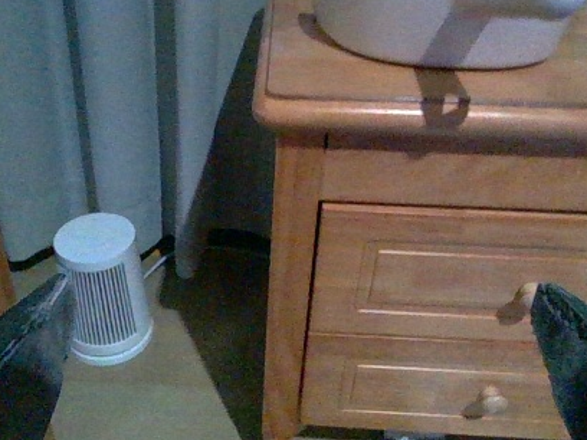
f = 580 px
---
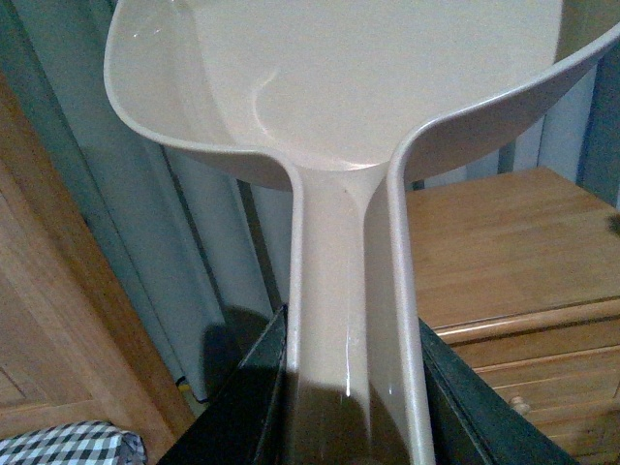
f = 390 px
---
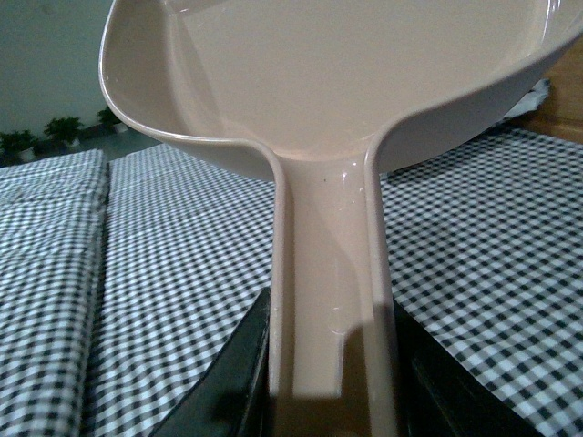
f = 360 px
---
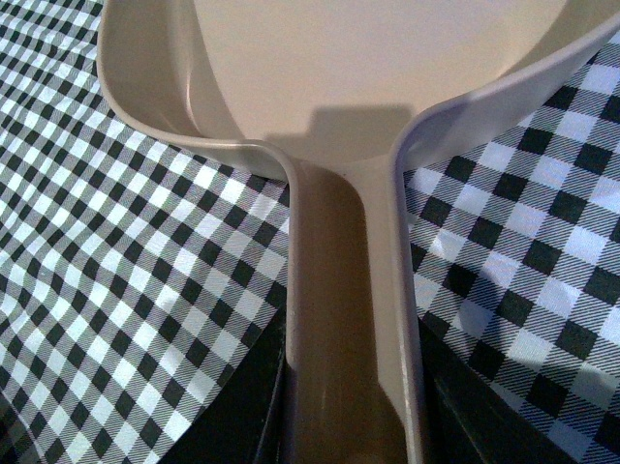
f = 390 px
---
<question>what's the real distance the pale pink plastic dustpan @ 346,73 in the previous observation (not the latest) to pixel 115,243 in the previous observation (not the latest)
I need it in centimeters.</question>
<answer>around 73.9 centimetres</answer>
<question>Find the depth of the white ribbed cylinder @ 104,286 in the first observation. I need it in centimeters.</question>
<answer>around 76.6 centimetres</answer>
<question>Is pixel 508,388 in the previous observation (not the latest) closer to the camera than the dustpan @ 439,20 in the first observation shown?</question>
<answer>yes</answer>
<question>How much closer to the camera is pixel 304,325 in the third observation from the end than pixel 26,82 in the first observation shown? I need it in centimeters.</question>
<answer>70.7 centimetres</answer>
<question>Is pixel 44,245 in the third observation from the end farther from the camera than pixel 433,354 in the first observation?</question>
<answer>no</answer>
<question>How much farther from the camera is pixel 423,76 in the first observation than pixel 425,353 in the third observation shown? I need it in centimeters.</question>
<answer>37.4 centimetres</answer>
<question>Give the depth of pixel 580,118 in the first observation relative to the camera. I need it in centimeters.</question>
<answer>around 41.4 centimetres</answer>
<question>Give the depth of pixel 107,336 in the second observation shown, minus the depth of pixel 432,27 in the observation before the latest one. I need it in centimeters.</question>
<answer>24.1 centimetres</answer>
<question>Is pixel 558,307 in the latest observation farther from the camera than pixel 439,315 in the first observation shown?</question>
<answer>no</answer>
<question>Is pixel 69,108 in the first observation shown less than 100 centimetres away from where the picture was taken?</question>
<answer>yes</answer>
